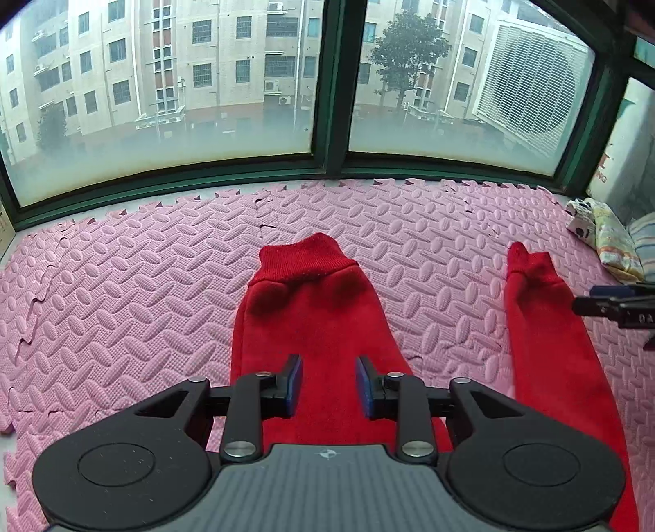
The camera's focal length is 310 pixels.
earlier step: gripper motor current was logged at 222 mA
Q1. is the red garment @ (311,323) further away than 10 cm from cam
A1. yes

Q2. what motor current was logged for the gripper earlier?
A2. the gripper motor current was logged at 222 mA.

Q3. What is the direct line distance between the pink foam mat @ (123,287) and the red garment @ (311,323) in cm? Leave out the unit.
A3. 19.0

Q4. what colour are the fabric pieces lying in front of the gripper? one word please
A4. red

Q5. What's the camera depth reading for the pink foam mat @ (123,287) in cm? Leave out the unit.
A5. 24.8

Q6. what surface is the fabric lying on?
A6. it's lying on a pink padded mat with a raised woven-looking pattern.

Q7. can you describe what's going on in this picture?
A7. a black and grey gripper is in front of two red fabric pieces lying on a pink textured surface. behind them are big windows with dark frames, looking out on pale apartment buildings and an air conditioner unit. some patterned fabric and part of another black gripper are at the right edge.

